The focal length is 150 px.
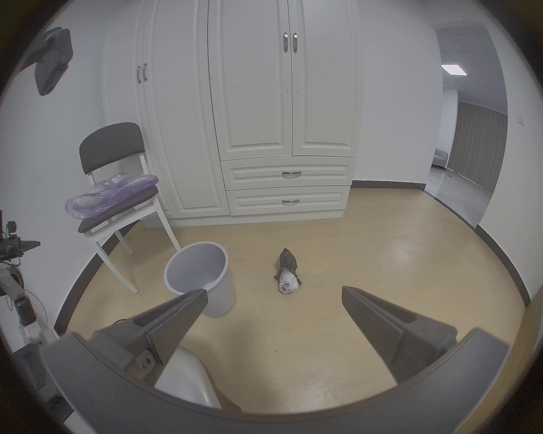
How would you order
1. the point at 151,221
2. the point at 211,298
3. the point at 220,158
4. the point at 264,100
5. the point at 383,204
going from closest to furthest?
the point at 211,298
the point at 264,100
the point at 220,158
the point at 151,221
the point at 383,204

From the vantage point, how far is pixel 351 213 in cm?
107.8

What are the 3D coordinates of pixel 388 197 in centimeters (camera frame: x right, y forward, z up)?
(124.2, 129.9, 21.1)

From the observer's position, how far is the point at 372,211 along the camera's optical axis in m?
1.096

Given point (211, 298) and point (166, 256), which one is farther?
point (166, 256)

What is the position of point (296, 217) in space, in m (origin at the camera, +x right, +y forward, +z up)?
(0.172, 1.011, -0.003)

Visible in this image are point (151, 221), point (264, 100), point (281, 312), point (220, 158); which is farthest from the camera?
point (151, 221)

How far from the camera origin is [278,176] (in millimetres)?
829

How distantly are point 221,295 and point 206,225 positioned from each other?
27.44 inches

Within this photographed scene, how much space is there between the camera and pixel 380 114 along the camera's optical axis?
1.036 metres

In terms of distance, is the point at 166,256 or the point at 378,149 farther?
the point at 378,149

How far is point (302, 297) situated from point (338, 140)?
817mm

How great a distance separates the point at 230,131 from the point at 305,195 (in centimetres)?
57.0

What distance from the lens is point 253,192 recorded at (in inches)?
34.65

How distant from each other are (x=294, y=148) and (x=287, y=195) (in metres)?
0.283

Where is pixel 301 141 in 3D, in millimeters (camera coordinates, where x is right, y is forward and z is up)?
(162, 723, 406)

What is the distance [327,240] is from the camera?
854mm

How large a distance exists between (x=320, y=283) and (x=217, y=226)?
0.762 metres

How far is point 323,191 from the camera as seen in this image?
89.6 cm

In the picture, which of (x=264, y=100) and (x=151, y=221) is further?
(x=151, y=221)

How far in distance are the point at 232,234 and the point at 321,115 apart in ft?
2.859

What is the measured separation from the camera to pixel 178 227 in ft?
3.331

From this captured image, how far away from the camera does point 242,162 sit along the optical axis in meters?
0.774
